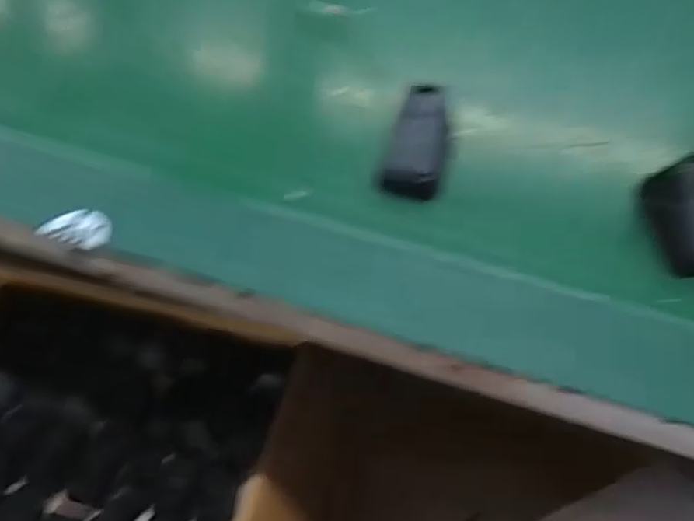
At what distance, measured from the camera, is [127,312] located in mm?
636

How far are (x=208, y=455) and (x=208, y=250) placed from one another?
2.900ft

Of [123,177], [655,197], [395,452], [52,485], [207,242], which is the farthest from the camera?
[207,242]

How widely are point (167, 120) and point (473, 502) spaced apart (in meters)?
1.100

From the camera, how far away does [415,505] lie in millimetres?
876

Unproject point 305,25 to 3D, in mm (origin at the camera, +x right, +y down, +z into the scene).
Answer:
(-98, -567, 1349)

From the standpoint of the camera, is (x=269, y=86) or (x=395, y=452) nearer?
(x=395, y=452)

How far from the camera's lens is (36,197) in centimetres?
110.7

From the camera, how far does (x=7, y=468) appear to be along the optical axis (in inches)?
22.61

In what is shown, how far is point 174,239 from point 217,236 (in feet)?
0.347

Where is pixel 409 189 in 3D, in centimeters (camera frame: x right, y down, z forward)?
(4.1, -4.6, 35.6)

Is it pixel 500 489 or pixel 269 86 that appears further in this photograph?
pixel 269 86

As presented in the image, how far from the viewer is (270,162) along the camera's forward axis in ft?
4.875

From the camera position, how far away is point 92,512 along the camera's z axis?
57.4cm

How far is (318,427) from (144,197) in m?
0.848

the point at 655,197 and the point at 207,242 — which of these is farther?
the point at 207,242

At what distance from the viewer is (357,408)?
78.7cm

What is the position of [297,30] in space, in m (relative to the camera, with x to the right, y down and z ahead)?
(-0.119, -0.556, 1.355)

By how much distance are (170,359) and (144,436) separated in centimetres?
8.4

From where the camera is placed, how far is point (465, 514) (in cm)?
87.5

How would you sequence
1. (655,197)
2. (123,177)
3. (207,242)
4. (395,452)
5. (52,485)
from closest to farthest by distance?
(655,197) < (52,485) < (395,452) < (123,177) < (207,242)

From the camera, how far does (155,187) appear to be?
1.343 metres

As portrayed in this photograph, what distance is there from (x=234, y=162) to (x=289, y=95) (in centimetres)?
23.8
